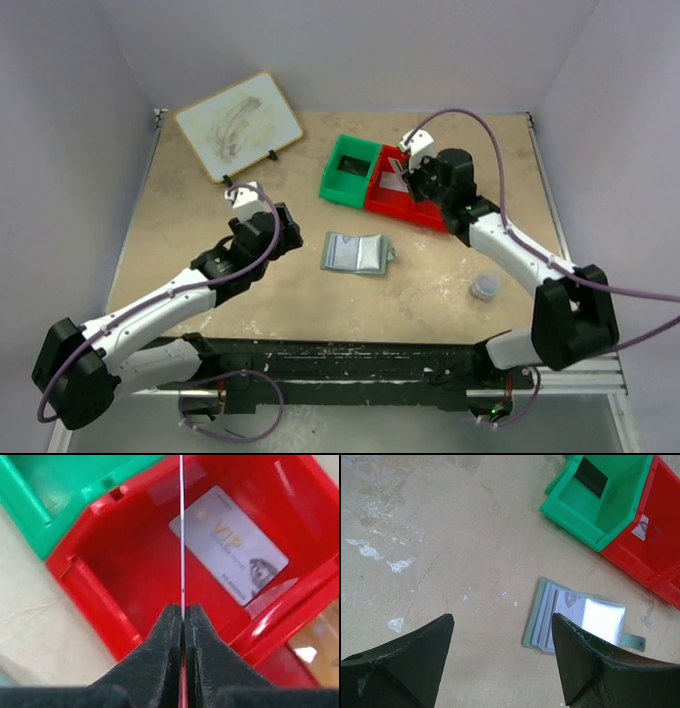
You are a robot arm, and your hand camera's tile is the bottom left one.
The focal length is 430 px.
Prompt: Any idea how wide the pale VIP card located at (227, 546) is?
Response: Approx. 2.2 in.

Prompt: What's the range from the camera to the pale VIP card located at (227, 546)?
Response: Approx. 13.2 in.

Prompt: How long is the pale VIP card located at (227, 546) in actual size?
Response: Approx. 3.3 in.

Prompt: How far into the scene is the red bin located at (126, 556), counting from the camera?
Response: Approx. 12.5 in.

